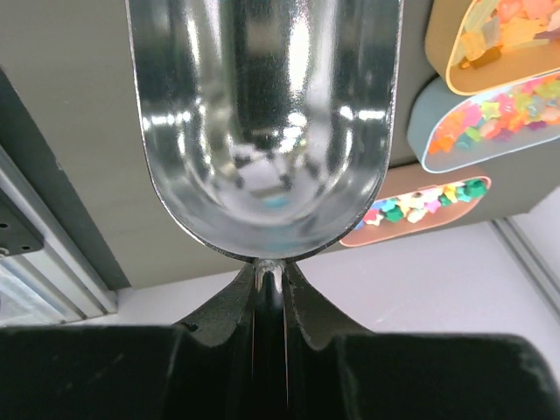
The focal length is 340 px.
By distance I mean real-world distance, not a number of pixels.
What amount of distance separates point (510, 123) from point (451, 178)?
78 millimetres

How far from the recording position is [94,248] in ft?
1.272

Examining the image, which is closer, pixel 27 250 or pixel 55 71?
pixel 55 71

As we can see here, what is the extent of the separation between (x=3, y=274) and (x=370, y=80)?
43.6 cm

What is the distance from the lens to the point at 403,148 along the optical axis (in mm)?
375

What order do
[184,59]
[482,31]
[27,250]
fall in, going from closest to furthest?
[184,59]
[482,31]
[27,250]

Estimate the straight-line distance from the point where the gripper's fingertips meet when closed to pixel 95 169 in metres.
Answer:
0.213

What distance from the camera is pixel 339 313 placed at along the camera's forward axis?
3.26 inches

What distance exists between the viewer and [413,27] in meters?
0.257

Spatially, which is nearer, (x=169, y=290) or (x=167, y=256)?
(x=167, y=256)

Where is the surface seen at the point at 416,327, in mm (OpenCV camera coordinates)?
(223, 188, 558)

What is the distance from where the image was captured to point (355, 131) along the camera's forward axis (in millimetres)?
88

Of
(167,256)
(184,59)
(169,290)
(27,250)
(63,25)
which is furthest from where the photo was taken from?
(169,290)

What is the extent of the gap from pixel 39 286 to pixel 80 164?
0.214 metres

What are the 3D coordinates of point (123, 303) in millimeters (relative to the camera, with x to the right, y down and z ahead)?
(-243, 140, 531)

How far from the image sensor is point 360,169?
8.9 centimetres

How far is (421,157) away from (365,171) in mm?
268

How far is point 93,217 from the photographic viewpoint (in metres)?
0.334

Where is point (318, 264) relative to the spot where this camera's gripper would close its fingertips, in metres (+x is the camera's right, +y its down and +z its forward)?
(0.072, 0.070, 0.449)

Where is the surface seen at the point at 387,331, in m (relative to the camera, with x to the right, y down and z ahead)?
(0.173, 0.191, 0.550)

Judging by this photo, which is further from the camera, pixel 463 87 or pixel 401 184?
pixel 401 184

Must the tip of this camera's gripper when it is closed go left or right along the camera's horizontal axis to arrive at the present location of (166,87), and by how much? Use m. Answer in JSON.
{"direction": "left", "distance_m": 0.024}

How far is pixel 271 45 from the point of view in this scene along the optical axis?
0.260 feet

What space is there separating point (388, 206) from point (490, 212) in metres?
0.280

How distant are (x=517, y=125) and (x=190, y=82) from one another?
0.389m

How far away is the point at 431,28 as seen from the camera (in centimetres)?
24.6

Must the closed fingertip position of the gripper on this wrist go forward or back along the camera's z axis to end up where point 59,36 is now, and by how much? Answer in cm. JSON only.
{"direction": "forward", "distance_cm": 5.1}
